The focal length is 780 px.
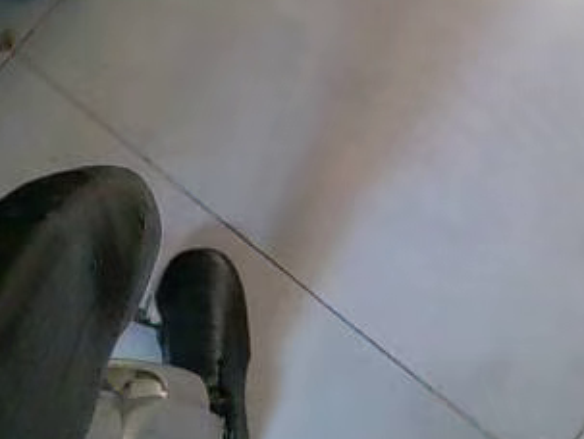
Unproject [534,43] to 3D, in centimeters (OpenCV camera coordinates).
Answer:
(20.0, -14.5, 61.8)

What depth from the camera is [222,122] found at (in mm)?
629

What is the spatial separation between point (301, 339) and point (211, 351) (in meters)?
0.083

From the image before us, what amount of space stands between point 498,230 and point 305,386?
20.3 cm

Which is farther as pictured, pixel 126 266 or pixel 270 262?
pixel 270 262

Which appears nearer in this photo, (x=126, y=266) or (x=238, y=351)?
(x=126, y=266)

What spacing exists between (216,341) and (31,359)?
1.779ft

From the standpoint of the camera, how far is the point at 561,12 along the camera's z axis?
616 mm

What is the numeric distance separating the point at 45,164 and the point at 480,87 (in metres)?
0.355

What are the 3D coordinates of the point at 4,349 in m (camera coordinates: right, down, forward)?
(-0.023, 0.010, 0.067)

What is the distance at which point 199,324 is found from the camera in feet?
1.994

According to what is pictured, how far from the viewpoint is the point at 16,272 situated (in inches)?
2.81

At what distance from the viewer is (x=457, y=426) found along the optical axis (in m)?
0.653

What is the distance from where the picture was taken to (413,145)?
24.78 inches

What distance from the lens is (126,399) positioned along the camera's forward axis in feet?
1.166

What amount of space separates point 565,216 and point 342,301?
0.197 meters

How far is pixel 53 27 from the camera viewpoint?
62.2 centimetres

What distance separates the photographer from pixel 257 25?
0.620 metres

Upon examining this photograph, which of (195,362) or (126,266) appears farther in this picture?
(195,362)

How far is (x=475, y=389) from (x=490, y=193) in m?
0.163

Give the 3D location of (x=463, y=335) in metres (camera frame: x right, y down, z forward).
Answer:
(0.142, 0.095, 0.645)
